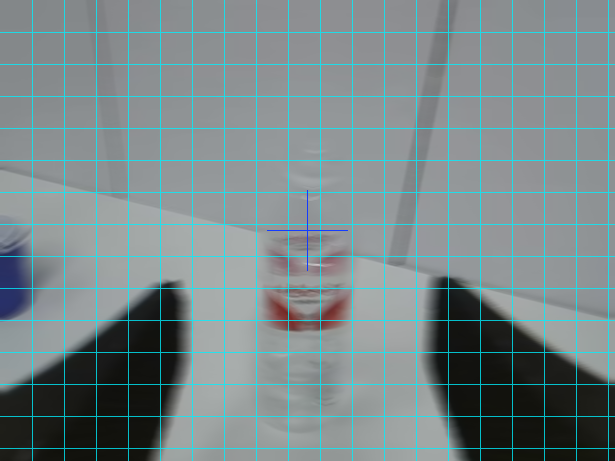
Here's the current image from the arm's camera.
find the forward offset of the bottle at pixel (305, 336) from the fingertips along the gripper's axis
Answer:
It's 6 in.
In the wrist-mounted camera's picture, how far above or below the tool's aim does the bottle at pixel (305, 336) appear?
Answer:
Looks like 5 in down.
